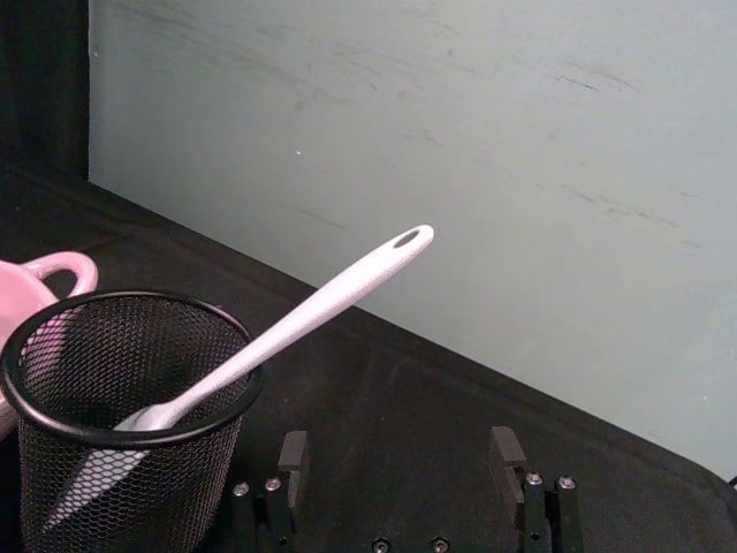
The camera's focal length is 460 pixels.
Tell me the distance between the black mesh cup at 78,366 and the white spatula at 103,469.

71 mm

